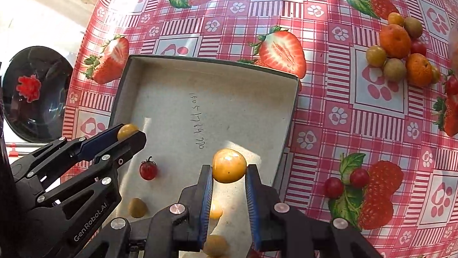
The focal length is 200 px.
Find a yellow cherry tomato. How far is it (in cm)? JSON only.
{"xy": [228, 165], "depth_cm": 11.6}
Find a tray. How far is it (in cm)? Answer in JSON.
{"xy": [244, 103], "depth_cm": 20.1}
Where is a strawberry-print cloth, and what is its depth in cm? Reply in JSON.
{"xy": [348, 112], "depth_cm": 17.1}
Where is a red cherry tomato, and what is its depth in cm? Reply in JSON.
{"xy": [148, 169], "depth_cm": 21.4}
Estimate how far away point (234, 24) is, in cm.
22.1
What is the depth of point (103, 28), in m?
0.260
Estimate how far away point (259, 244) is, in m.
0.062
